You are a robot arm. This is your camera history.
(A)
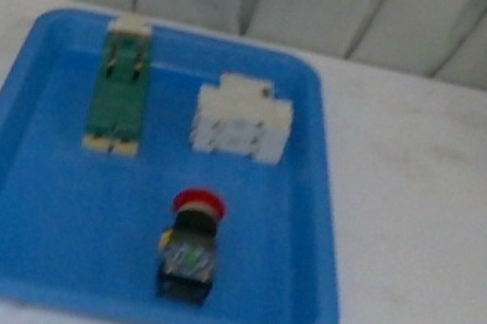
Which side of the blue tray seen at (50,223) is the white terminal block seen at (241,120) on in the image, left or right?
right
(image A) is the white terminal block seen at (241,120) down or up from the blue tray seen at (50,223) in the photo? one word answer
up
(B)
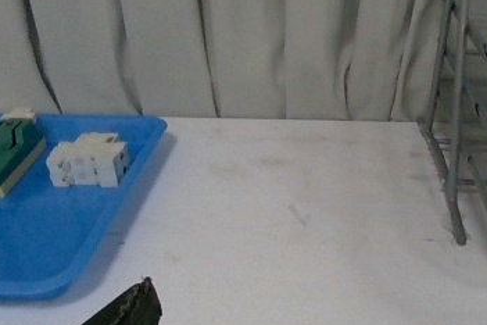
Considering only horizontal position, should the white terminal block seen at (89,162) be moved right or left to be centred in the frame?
right
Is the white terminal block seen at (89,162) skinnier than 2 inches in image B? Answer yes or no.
no
